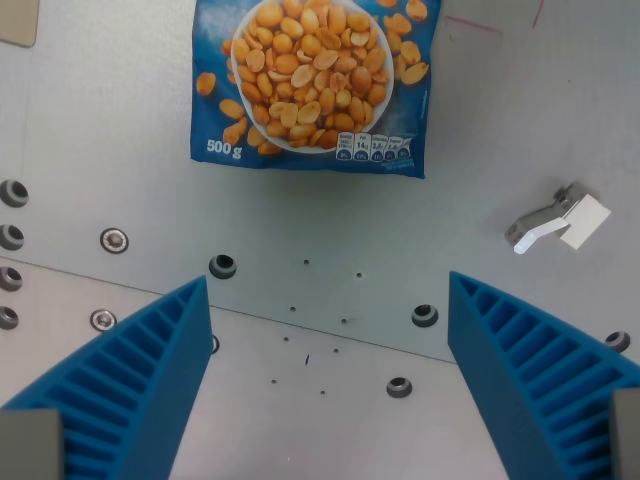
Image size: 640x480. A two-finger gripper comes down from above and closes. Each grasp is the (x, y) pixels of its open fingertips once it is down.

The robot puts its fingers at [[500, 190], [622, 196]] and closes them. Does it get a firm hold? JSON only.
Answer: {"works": false, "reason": "slips"}

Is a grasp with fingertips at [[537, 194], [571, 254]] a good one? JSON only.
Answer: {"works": true}

